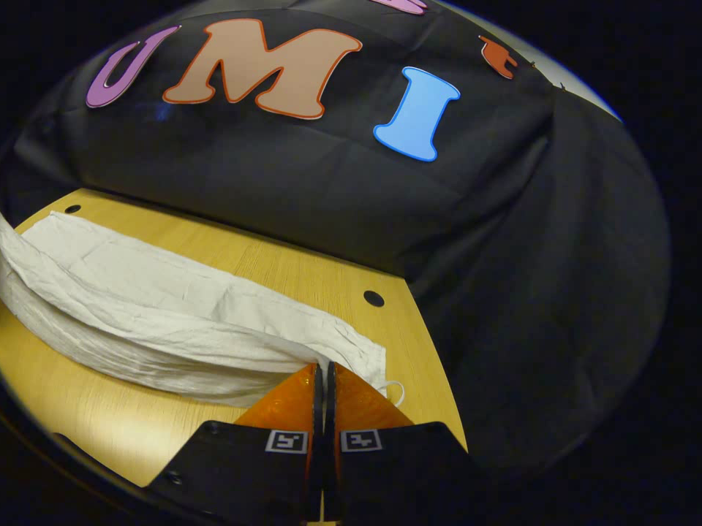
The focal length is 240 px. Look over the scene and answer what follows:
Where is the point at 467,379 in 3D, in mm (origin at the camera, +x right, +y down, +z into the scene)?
(415, 442, 635)

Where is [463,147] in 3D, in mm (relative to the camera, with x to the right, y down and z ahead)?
(300, -335, 486)

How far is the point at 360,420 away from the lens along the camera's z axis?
0.08 meters

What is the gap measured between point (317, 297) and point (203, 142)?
0.45 m

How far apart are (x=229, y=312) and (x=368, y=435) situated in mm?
322

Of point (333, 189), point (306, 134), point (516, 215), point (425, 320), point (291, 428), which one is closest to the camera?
point (291, 428)

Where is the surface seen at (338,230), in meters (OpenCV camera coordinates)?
(-0.030, -0.091, 0.570)

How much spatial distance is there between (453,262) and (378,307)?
337 millimetres

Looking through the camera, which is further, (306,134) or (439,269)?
(439,269)

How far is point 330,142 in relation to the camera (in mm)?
428

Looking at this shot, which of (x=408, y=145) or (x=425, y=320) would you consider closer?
(x=408, y=145)

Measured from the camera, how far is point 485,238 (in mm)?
675

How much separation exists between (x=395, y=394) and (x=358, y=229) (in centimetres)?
42.9

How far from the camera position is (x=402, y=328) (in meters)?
0.50

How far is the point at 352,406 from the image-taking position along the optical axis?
0.288 ft

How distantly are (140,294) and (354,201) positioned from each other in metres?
0.49

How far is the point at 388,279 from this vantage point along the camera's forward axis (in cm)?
67.0

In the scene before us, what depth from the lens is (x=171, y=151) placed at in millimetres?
339

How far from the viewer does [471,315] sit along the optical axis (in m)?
0.72

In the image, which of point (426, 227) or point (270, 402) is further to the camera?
point (426, 227)

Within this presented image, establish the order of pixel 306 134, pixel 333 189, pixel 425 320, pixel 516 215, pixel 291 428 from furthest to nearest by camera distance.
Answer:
pixel 425 320
pixel 516 215
pixel 333 189
pixel 306 134
pixel 291 428

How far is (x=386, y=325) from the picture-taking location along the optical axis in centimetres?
48.4

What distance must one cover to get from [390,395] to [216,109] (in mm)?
675
